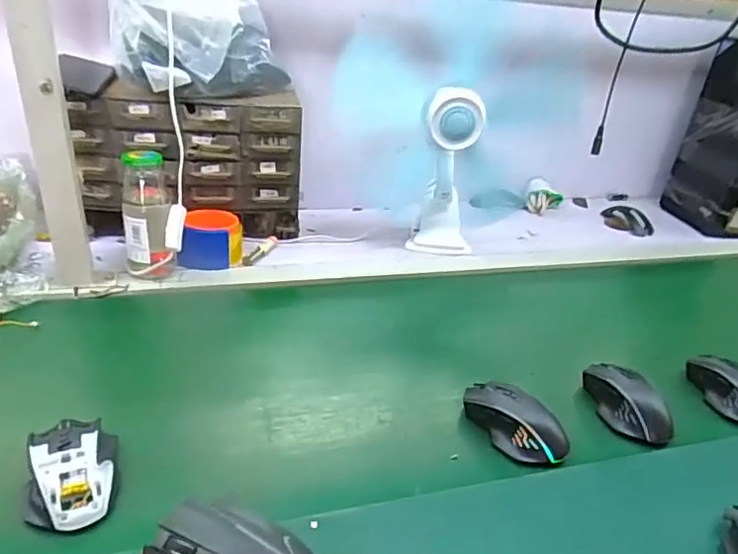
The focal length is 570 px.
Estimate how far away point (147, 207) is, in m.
0.734
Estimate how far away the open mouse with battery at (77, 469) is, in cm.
48.8
